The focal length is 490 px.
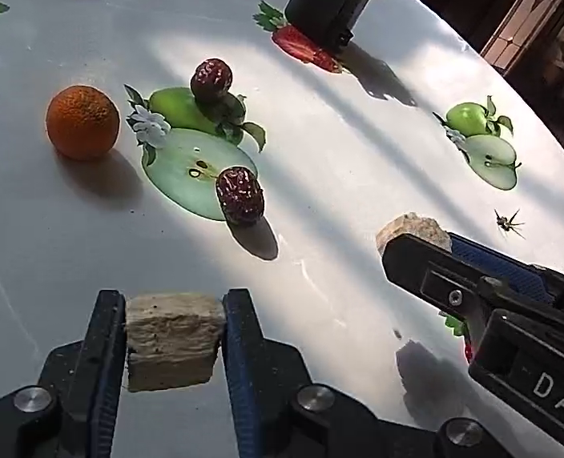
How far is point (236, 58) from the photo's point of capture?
0.306m

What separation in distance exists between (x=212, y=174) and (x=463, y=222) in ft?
0.578

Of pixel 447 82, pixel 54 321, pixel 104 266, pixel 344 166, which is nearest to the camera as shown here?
pixel 54 321

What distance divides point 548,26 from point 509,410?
300.0 centimetres

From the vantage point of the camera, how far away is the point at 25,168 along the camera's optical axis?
0.593 feet

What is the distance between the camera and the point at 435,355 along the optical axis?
9.04 inches

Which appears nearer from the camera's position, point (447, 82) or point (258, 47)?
point (258, 47)

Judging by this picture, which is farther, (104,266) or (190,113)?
(190,113)

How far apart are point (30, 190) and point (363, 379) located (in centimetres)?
15.8

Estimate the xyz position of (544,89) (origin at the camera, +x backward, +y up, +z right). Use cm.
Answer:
(-303.8, 89.8, 190.5)

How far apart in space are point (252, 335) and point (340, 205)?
0.550ft

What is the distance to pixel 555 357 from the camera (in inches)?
3.86

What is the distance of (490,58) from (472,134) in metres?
2.560

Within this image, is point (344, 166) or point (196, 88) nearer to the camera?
point (196, 88)

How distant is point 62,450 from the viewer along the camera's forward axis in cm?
6.9

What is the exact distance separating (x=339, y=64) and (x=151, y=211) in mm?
234

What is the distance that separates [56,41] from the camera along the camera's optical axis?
0.236 metres

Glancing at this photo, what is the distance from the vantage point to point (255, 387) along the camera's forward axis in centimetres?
8.6

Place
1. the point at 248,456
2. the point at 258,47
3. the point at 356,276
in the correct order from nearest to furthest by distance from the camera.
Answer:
the point at 248,456 → the point at 356,276 → the point at 258,47

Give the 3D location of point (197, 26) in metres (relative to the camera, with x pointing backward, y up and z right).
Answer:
(-0.312, 0.137, -0.054)

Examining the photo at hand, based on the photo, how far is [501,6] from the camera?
2.161 m

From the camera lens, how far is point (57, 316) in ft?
0.505

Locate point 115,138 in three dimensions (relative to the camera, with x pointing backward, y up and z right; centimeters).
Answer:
(-19.6, 3.8, -7.0)
